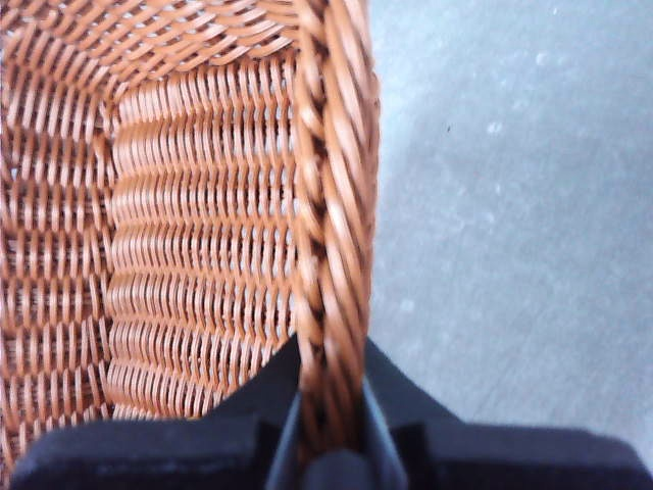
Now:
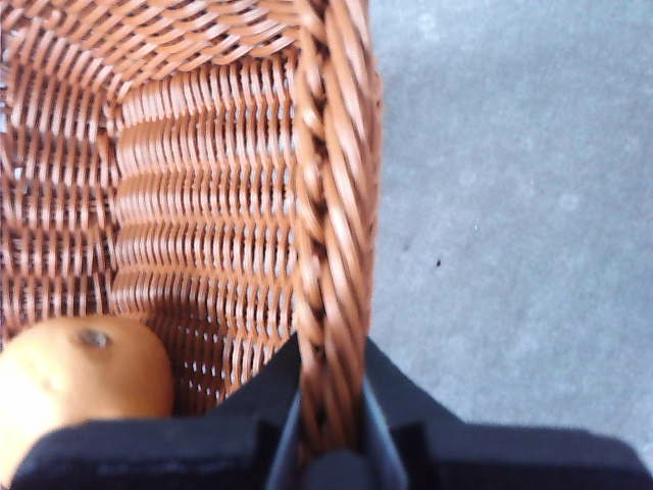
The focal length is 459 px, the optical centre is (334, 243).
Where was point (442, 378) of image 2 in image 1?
hidden
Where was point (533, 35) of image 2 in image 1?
[384, 188]
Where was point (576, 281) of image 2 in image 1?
[413, 364]
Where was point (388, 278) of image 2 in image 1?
hidden
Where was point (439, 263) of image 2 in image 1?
hidden
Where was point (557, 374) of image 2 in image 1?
hidden
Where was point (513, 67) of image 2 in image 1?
hidden
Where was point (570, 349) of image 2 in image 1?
hidden
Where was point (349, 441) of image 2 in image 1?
on the gripper
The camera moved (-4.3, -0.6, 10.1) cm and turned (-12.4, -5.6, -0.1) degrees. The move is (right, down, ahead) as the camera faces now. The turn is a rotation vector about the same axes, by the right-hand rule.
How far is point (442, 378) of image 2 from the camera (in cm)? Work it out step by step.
In image 1: hidden, so can't triangulate
Estimated depth ≈ 29.0 cm
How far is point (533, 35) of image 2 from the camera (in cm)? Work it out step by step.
In image 1: (384, 188)
Lens distortion: small
With the camera's turn undone = (384, 188) rotated by (12.4, 5.6, 0.1) degrees = (434, 81)
Parallax in x = 434 - 533 = -99 px
Pixels from centre = 434 - 334 = 100 px
Depth = (focal length · move right - pixels from centre · move ahead) / parallax = (459 · (-4.3) - 100 · 10.1) / (-99) = (-1973.7 - 1010) / (-99) = -2983.7 / (-99) = 30.1 cm
